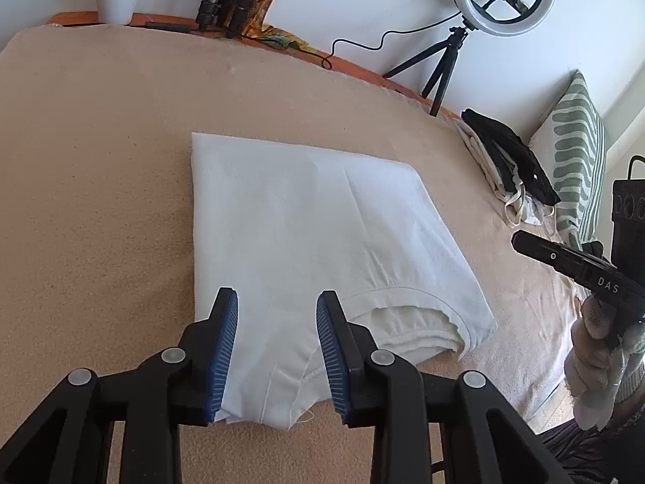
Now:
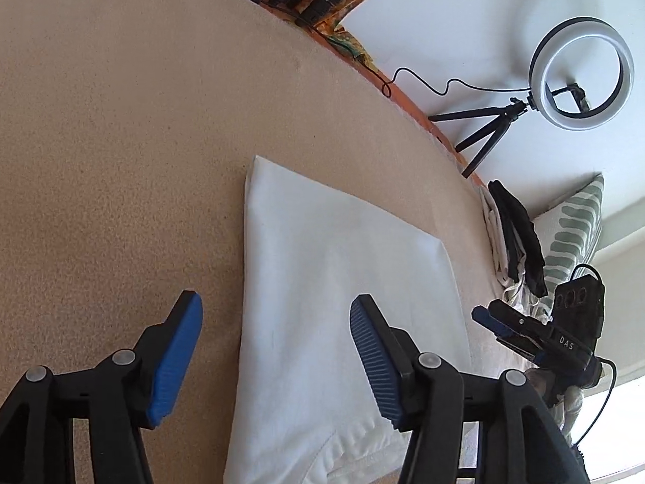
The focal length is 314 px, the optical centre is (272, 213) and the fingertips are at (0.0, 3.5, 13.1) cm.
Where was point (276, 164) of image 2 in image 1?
[212, 134]
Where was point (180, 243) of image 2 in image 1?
[143, 205]
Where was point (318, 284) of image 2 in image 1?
[265, 211]
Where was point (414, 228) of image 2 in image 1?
[371, 158]
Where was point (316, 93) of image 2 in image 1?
[248, 83]
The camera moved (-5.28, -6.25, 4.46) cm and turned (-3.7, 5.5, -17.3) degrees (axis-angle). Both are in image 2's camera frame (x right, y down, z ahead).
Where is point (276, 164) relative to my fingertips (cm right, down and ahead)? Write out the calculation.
In image 1: (212, 134)
Lens distortion: small
With the camera's turn undone = (212, 134) rotated by (3.7, -5.5, 17.3) degrees = (210, 91)
Parallax in y = 91 - 164 = -73 px
Pixels from centre = 91 - 213 = -122 px
Depth = (focal length * move down - pixels from centre * move ahead) / parallax = (314 * (-6.25) - (-122) * 4.46) / (-73) = (-1962.5 - (-544.12)) / (-73) = -1418.38 / (-73) = 19.4 cm
Right of the camera = (x - centre x) * depth / focal length = (276 - 272) * 19.4 / 314 = 0.2 cm
Down from the camera = (y - centre y) * depth / focal length = (164 - 213) * 19.4 / 314 = -3.0 cm
Offset = (right, down, depth) - fingertips = (0.2, -3.0, 19.4) - (0.0, 3.5, 13.1) = (0.2, -6.5, 6.3) cm
Would the fingertips close on that exact spot? no
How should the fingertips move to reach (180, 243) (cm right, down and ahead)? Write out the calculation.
In image 1: (143, 205)
Lens distortion: small
With the camera's turn undone = (143, 205) rotated by (3.7, -5.5, 17.3) degrees = (117, 139)
Parallax in y = 139 - 243 = -104 px
Pixels from centre = 139 - 213 = -74 px
Depth = (focal length * move down - pixels from centre * move ahead) / parallax = (314 * (-6.25) - (-74) * 4.46) / (-104) = (-1962.5 - (-330.04)) / (-104) = -1632.46 / (-104) = 15.7 cm
Right of the camera = (x - centre x) * depth / focal length = (180 - 272) * 15.7 / 314 = -4.6 cm
Down from the camera = (y - centre y) * depth / focal length = (243 - 213) * 15.7 / 314 = 1.5 cm
Offset = (right, down, depth) - fingertips = (-4.6, 1.5, 15.7) - (0.0, 3.5, 13.1) = (-4.6, -2.0, 2.6) cm
Would the fingertips close on that exact spot? no
